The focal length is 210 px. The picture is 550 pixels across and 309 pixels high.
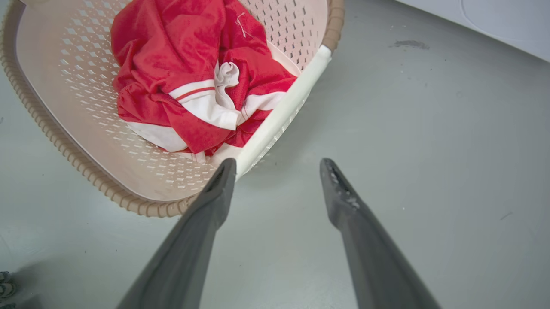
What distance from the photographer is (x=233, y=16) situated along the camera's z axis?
30.2 cm

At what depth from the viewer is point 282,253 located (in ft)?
1.026

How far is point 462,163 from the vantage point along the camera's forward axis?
0.952ft

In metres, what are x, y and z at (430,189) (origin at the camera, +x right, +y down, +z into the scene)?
(0.224, 0.055, 0.294)

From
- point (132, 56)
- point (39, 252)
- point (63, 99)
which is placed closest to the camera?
point (63, 99)

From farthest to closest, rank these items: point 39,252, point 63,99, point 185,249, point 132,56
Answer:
point 39,252
point 132,56
point 63,99
point 185,249

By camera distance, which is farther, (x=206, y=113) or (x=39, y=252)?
(x=39, y=252)

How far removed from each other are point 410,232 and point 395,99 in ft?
0.631

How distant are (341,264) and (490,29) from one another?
35.9 centimetres

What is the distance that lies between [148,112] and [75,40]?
0.149 metres

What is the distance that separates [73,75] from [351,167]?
0.391 metres

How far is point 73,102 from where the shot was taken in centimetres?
22.8

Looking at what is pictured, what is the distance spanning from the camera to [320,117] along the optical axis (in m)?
0.322

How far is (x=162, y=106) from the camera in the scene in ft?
0.878

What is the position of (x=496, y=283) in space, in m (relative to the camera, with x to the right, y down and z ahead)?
(0.312, 0.185, 0.273)

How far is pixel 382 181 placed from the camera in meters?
0.303

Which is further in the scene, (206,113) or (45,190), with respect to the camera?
(45,190)

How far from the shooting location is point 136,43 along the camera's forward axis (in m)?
0.284

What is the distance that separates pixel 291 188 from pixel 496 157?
0.294 m

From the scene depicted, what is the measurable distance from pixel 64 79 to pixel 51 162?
22.9 centimetres

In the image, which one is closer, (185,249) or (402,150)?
(185,249)

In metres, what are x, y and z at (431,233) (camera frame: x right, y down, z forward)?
(0.223, 0.116, 0.290)

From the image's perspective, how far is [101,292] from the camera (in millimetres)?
341
